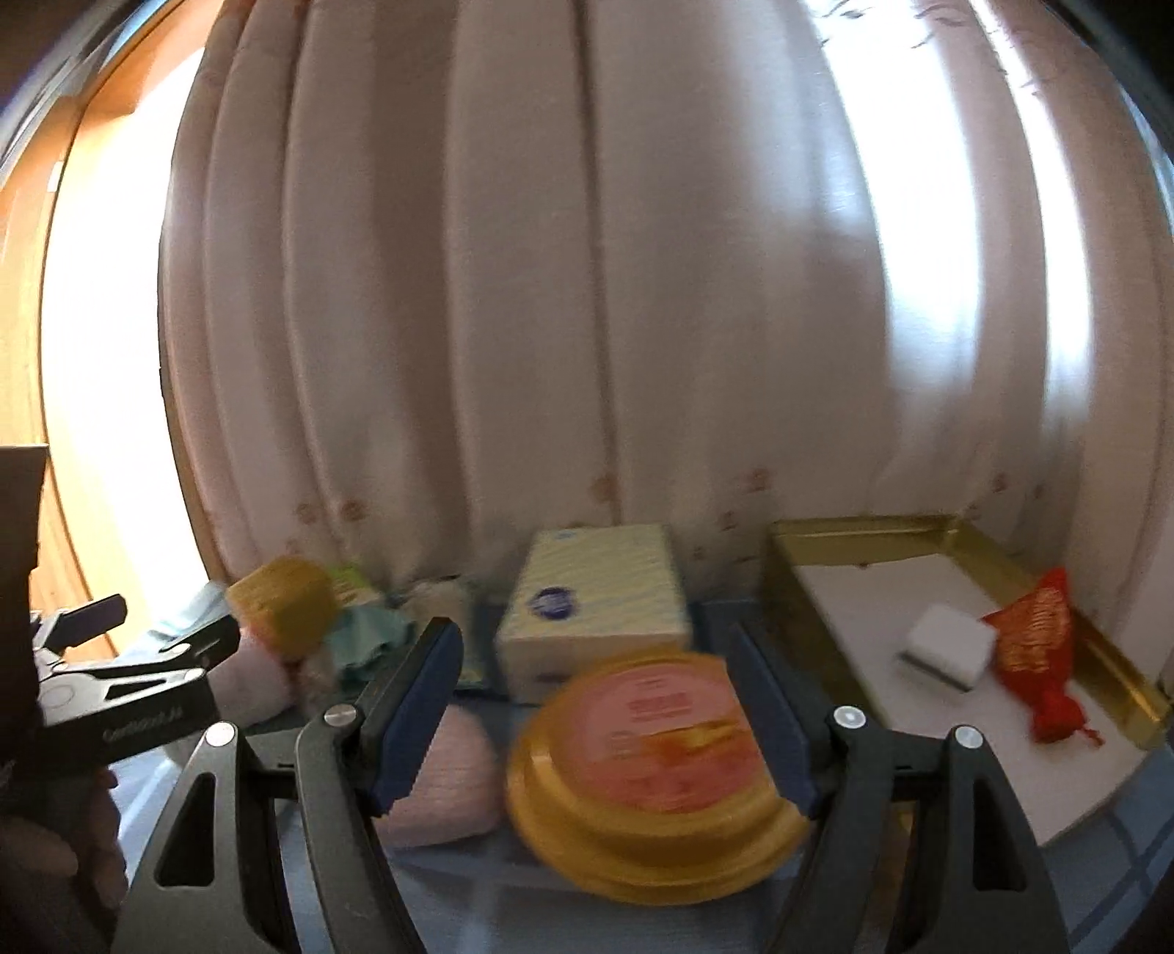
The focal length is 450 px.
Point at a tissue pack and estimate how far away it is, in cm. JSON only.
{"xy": [593, 602], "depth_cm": 22.9}
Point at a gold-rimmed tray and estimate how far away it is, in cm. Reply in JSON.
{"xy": [843, 536], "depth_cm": 31.4}
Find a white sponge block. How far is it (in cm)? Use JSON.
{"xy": [946, 646], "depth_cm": 18.9}
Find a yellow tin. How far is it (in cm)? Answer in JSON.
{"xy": [645, 771], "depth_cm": 13.0}
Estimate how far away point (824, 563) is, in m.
0.323
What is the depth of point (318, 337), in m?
0.234
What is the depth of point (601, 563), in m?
0.266
